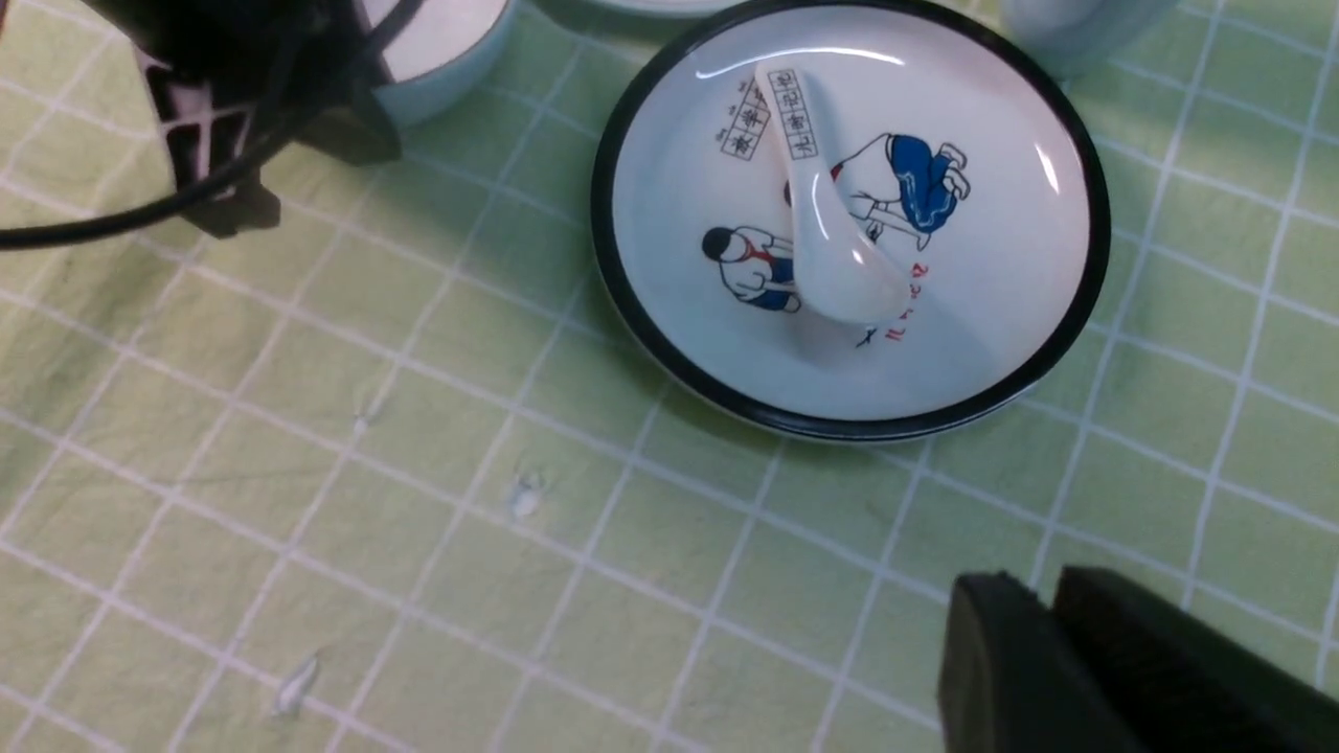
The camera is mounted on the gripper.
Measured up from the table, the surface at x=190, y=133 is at 75 millimeters.
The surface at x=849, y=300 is 24 millimeters above the table.
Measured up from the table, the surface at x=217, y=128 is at 77 millimeters.
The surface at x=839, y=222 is 15 millimeters above the table.
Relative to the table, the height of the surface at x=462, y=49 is 24 millimeters.
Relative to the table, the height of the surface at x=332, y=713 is 0 millimeters.
